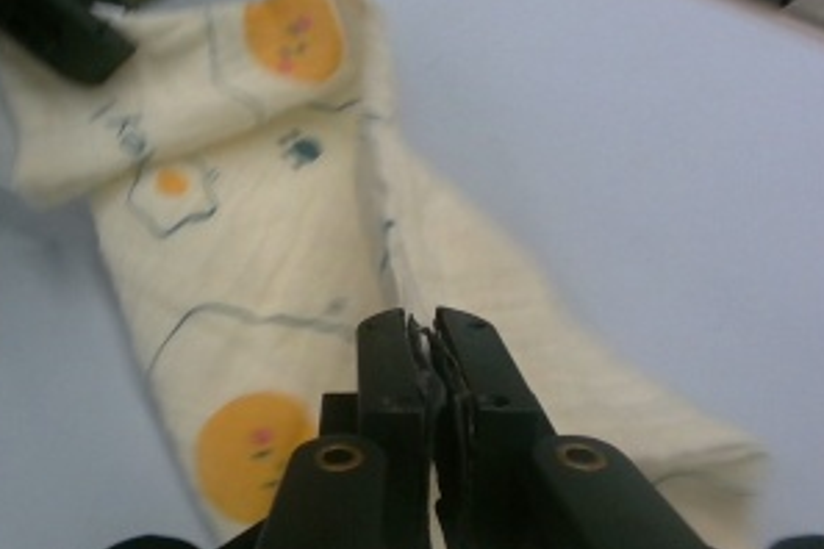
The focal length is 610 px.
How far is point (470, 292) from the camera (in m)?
0.19
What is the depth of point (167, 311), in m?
0.19
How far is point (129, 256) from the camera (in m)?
0.20
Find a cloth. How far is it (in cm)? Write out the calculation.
Pixel: (281, 223)
Edges: (184, 461), (474, 210)
Size in the image = √((474 − 184)² + (461 − 210)²) = 384 px
True size ≈ 12.6 cm
Depth = focal length × true size ÷ size in the image = 610 × 12.6 ÷ 384 = 20.0 cm
